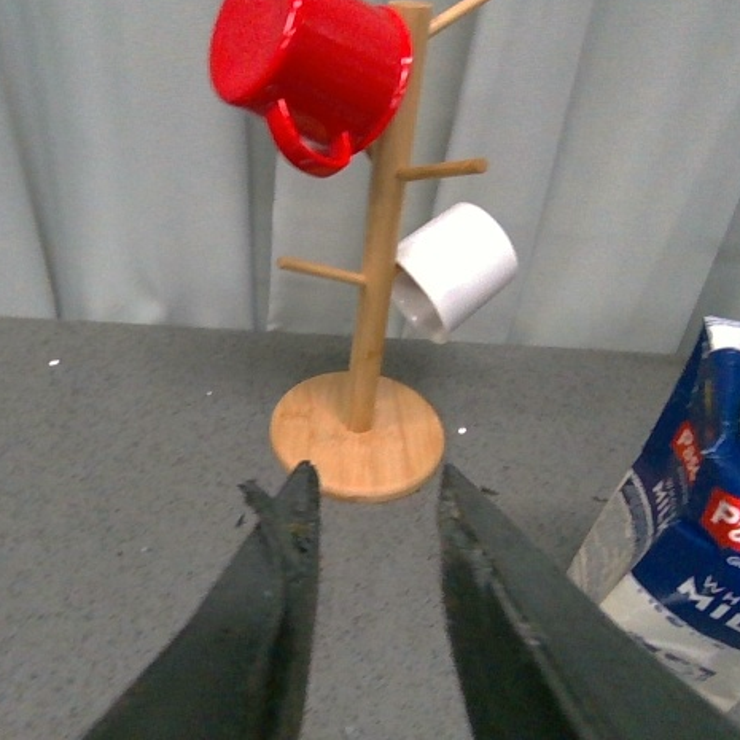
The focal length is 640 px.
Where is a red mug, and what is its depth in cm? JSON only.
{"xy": [309, 59], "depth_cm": 26.7}
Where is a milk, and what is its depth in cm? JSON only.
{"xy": [726, 533], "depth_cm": 22.1}
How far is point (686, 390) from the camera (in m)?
0.271
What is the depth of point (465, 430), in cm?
50.1
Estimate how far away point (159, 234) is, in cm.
54.0
